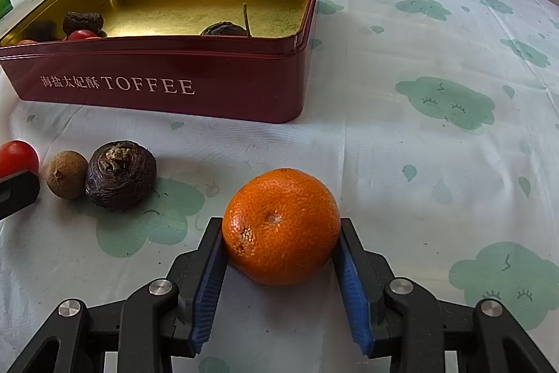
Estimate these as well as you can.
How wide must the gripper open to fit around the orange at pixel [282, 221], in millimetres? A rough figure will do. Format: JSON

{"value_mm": 40}

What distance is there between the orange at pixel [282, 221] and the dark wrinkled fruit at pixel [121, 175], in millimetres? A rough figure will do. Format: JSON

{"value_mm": 78}

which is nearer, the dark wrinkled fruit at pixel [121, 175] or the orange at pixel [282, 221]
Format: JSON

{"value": "orange"}

